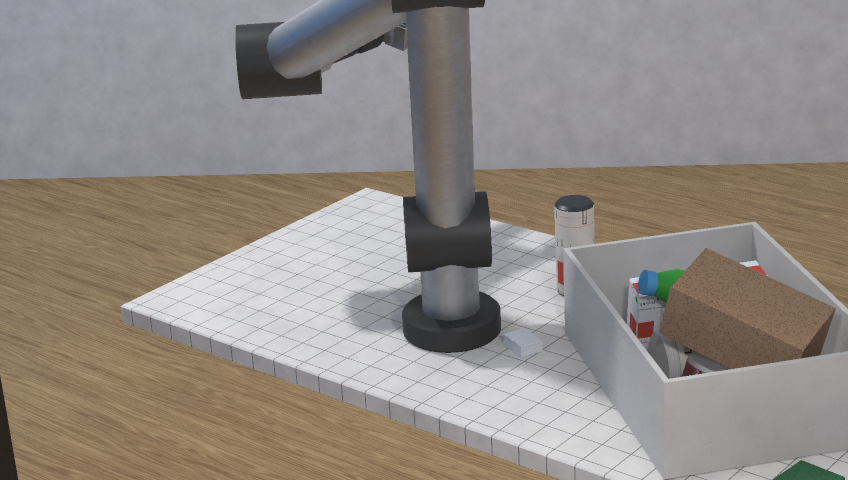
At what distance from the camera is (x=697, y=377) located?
5.988ft

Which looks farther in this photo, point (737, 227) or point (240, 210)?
point (240, 210)

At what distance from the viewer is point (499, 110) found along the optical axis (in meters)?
4.88

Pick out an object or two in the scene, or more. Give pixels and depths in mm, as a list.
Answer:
- block (522, 342): 2158 mm

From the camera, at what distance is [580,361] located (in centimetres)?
213.7

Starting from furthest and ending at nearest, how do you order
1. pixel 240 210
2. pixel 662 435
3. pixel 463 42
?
1. pixel 240 210
2. pixel 463 42
3. pixel 662 435

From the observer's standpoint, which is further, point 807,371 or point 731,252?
point 731,252

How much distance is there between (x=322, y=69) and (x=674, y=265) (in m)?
0.54

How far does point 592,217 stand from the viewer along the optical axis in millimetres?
2270

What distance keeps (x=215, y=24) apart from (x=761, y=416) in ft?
10.65

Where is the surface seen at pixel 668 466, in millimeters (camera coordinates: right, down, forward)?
(268, 248, 1860)

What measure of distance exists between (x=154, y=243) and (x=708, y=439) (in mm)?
2923

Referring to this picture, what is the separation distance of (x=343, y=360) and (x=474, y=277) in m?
0.20

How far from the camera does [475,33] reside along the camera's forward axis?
479.7 cm

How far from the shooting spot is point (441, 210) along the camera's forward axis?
211.5 centimetres

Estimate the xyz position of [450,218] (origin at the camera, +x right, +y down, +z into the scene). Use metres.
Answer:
(0.033, -0.027, 2.122)

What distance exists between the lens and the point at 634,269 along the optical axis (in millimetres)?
2187

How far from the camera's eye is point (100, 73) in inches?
194.53
